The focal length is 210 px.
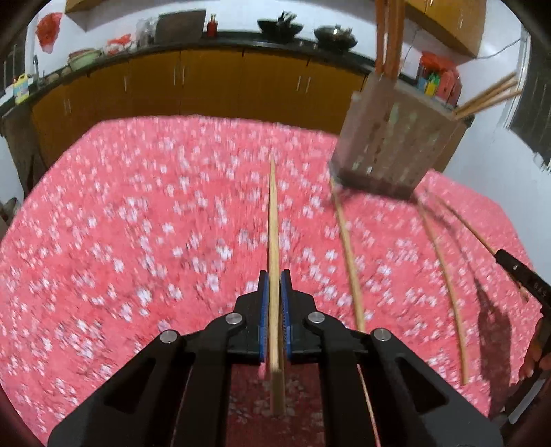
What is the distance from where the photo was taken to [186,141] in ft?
0.87

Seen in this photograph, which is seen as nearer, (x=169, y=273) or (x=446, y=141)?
(x=169, y=273)

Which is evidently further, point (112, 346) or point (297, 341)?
point (112, 346)

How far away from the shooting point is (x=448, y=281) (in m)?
0.18

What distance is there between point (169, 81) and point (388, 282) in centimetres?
142.9

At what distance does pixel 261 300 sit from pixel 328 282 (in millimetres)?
87

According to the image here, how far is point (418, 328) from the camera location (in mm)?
140

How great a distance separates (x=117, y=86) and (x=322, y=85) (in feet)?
4.44

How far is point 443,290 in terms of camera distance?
170 mm

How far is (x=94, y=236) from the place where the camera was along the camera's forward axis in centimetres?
14.5

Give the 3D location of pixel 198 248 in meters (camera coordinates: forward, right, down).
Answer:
(0.162, -0.061, 0.020)

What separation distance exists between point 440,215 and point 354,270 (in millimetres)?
223

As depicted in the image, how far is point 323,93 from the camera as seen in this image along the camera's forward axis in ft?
3.65

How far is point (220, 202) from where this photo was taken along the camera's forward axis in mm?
200

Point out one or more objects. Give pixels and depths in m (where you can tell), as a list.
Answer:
- red floral tablecloth (138, 240): 0.155 m
- grey perforated utensil holder (396, 151): 0.209 m
- long wooden chopstick (273, 220)

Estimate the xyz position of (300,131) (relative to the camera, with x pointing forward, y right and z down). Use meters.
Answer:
(0.334, 0.043, -0.155)

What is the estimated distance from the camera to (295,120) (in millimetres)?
1261

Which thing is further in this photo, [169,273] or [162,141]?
[162,141]
